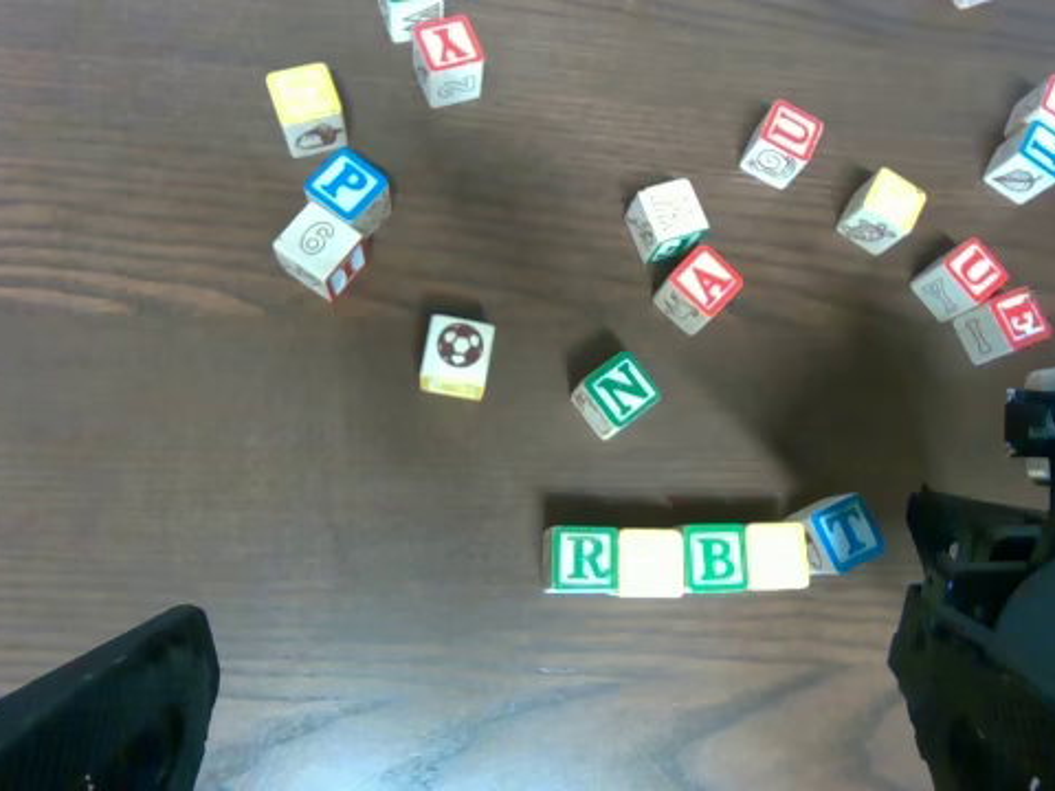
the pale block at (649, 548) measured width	2.9 centimeters.
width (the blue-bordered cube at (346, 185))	4.0 centimeters.
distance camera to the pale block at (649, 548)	32.2 centimeters.
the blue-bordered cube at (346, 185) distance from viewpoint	33.9 centimeters.
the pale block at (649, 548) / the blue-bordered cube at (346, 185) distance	22.1 centimeters.
